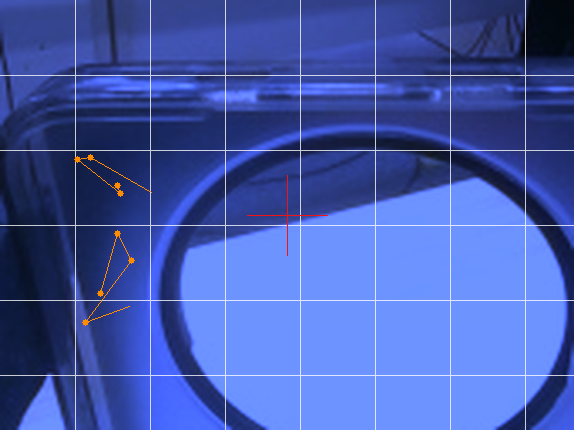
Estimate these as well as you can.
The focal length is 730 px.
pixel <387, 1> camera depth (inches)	67
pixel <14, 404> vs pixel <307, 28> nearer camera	pixel <14, 404>
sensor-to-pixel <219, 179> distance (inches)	3
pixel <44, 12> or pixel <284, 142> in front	pixel <284, 142>
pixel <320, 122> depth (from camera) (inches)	3
